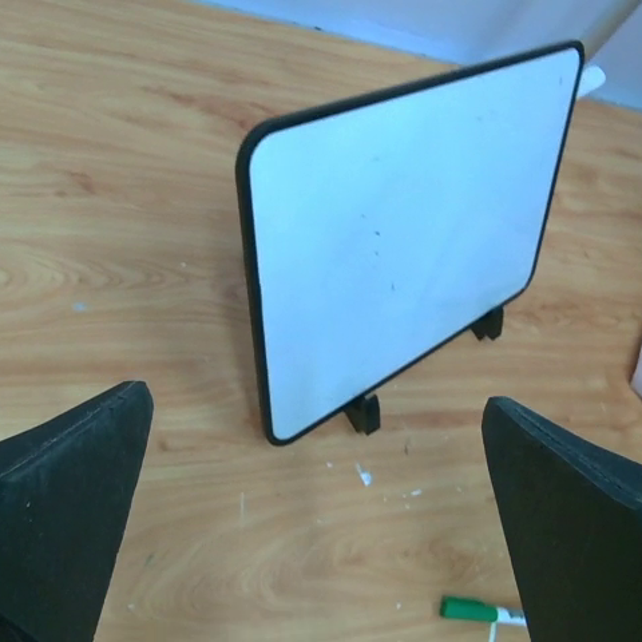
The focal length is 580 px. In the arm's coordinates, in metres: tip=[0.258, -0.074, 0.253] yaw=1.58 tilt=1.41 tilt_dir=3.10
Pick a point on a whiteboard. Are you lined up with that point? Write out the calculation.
Whiteboard: at (395, 181)
Spot straight below the gripper: (174, 547)
Error right in the image: about 0.076 m
Error up in the image: about 0.181 m
Image right, in the arm's axes = (cos(yaw), sin(yaw)) = (cos(1.58), sin(1.58)) = (-0.009, 1.000)
Image up, in the arm's axes = (-sin(yaw), cos(yaw)) = (-1.000, -0.009)
Move = error right * image right + error up * image up = 0.076 * (-0.009, 1.000) + 0.181 * (-1.000, -0.009) = (-0.182, 0.074) m
Target = tip + move = (0.258, -0.074) + (-0.182, 0.074) = (0.076, 0.000) m
Distance to move = sqrt((-0.182)^2 + 0.074^2) = 0.196 m
Lined up (within 0.02 m)? 0.196 >= 0.02, so no
